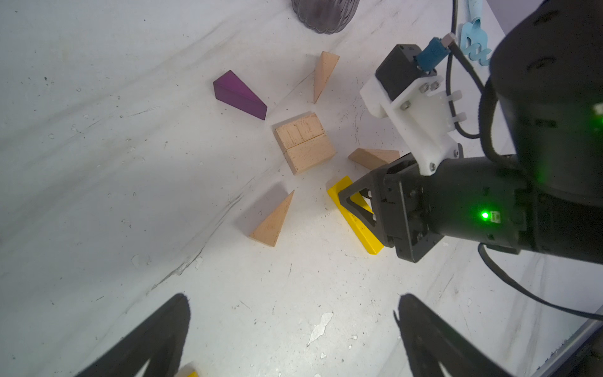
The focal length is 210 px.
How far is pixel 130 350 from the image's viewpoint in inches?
2.49

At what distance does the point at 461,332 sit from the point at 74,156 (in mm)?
466

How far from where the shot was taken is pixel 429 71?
163mm

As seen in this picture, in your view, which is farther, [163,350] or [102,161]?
[102,161]

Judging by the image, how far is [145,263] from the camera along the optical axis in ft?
0.640

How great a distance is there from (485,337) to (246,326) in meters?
0.303

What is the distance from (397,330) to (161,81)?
380 millimetres

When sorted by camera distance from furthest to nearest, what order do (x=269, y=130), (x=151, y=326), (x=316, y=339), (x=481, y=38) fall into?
(x=481, y=38) > (x=269, y=130) > (x=316, y=339) > (x=151, y=326)

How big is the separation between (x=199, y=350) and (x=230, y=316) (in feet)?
0.114

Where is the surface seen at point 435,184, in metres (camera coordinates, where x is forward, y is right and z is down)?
(0.165, 0.102, -0.003)

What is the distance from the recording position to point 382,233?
186 millimetres

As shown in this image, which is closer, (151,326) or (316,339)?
(151,326)

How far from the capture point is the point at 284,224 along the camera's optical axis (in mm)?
240

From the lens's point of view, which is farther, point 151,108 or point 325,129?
point 325,129

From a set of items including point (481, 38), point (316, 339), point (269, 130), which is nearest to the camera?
point (316, 339)

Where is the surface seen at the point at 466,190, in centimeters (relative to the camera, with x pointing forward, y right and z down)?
(15.1, 11.5, 0.1)

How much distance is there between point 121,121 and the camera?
0.712 feet

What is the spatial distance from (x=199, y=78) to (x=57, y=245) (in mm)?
206

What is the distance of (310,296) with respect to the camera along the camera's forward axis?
0.230 metres

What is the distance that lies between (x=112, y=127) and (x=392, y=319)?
36.2 cm

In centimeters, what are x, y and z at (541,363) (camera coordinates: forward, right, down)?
(29.4, 32.1, 21.9)

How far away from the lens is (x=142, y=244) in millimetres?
198

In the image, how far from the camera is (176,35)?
0.841 feet
